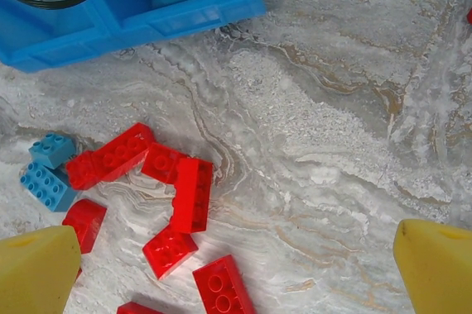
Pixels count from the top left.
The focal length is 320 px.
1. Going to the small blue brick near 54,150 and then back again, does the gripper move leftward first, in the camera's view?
yes
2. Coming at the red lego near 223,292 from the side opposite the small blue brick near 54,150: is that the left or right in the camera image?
right
